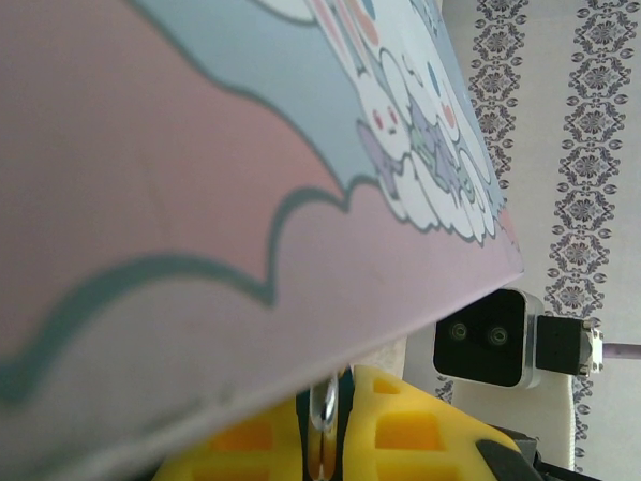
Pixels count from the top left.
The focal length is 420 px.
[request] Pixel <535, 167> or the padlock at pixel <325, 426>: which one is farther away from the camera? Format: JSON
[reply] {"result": "pixel <535, 167>"}
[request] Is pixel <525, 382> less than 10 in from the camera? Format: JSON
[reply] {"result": true}
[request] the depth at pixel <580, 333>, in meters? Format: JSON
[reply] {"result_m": 0.169}
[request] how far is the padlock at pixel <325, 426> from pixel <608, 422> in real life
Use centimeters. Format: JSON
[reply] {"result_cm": 64.5}
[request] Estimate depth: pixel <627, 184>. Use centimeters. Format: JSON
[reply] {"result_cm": 54.8}
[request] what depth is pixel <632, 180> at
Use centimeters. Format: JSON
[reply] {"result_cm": 54.6}
